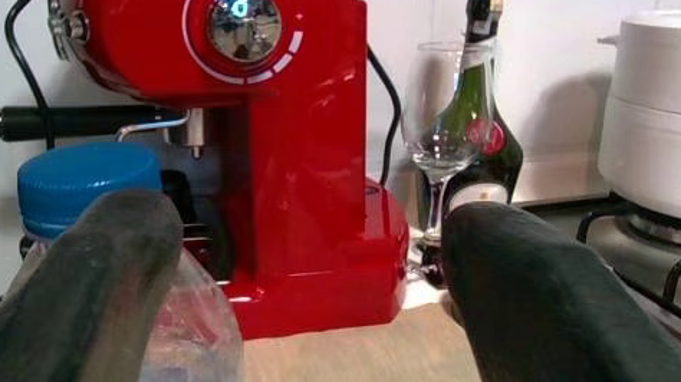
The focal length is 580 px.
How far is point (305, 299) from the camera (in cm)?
43.7
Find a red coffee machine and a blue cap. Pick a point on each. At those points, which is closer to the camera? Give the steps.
Red coffee machine: pixel (240, 36), depth ≈ 35.7 cm
Blue cap: pixel (62, 180), depth ≈ 11.8 cm
Depths: 11.8 < 35.7
Answer: blue cap
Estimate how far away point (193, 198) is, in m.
0.565
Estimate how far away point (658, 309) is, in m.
0.448
